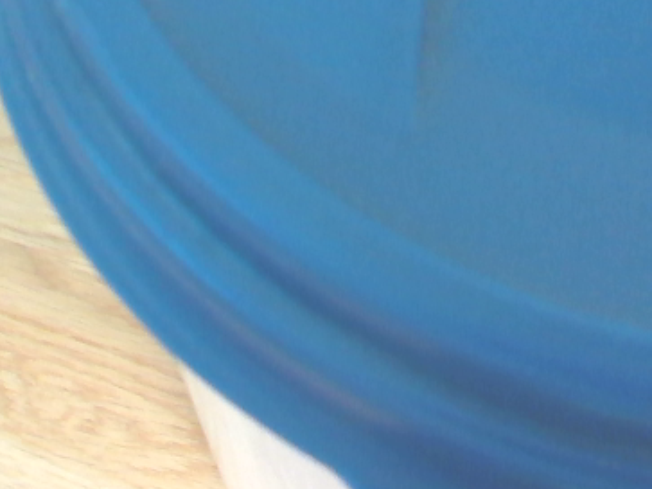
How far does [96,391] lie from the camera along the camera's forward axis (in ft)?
0.94

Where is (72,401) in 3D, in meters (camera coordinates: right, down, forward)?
(-0.066, 0.041, 0.284)

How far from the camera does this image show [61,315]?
0.29 m

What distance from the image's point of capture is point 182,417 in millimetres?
283

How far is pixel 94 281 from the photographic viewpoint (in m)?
0.30

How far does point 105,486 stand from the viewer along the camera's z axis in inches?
10.88

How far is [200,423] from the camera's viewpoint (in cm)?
28.4

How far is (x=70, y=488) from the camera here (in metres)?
0.28

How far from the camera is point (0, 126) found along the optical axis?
0.31 metres

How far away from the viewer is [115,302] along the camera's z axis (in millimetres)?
294
